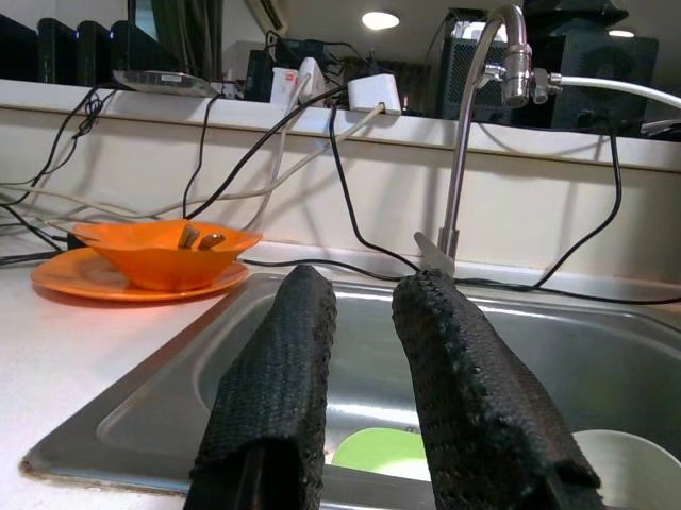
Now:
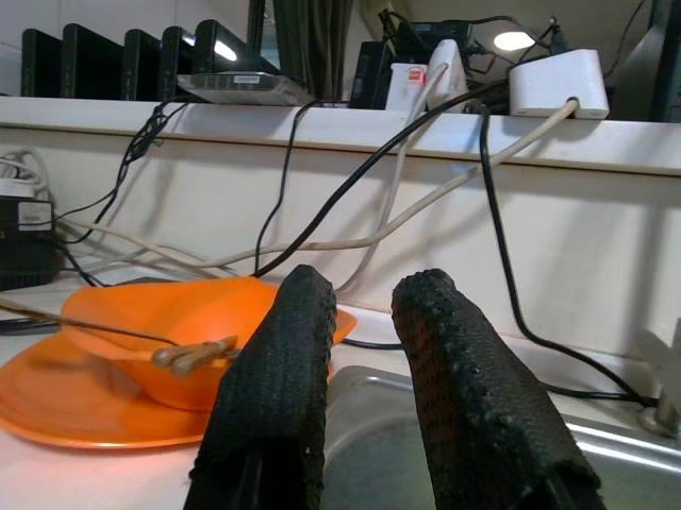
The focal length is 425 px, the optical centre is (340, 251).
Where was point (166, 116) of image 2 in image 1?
[101, 100]
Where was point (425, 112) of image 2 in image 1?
[297, 105]
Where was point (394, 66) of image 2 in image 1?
[275, 70]
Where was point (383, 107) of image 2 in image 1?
[269, 99]
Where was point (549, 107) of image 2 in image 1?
[369, 107]
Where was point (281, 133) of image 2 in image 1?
[196, 116]
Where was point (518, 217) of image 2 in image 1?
[360, 173]
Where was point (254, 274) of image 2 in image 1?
[185, 218]
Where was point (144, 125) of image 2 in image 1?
[77, 106]
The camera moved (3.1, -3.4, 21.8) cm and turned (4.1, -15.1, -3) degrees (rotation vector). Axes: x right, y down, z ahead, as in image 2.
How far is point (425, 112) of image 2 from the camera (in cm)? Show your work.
In image 1: (297, 105)
Lens distortion: small
Corrected for the turn = (297, 105) rotated by (-4.1, 15.1, 3) degrees = (416, 138)
Parallax in y = 138 - 112 = 26 px
Pixels from centre = 138 - 251 = -113 px
Depth = (focal length * move down - pixels from centre * move ahead) / parallax = (425 * (-3.4) - (-113) * 21.8) / 26 = (-1445 - (-2463.4)) / 26 = 1018.4 / 26 = 39.2 cm
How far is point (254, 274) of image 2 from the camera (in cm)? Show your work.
In image 1: (185, 218)
Lens distortion: small
Corrected for the turn = (185, 218) rotated by (-4.1, 15.1, 3) degrees = (305, 245)
Parallax in x = 305 - 254 = 51 px
Pixels from centre = 305 - 340 = -35 px
Depth = (focal length * move right - pixels from centre * move ahead) / parallax = (425 * 3.1 - (-35) * 21.8) / 51 = (1317.5 - (-763)) / 51 = 2080.5 / 51 = 40.8 cm
